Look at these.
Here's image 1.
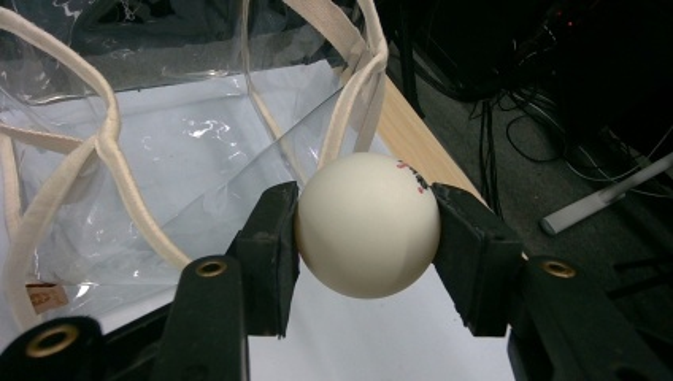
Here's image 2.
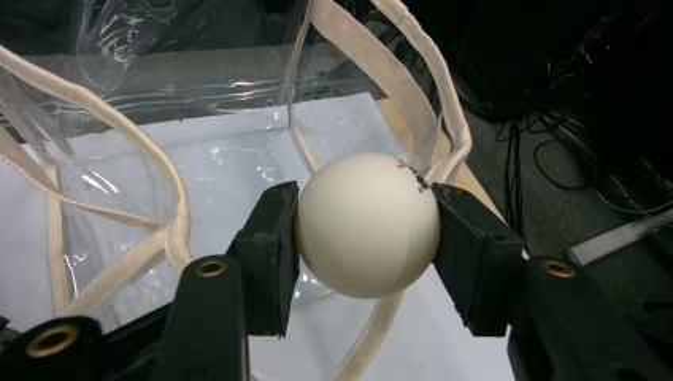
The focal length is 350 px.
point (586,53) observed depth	4.7 ft
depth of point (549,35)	4.0 ft
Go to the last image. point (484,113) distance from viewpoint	4.9 ft
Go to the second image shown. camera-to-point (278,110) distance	1.4 ft
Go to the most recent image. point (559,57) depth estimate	4.6 ft
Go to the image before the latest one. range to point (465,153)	4.5 ft
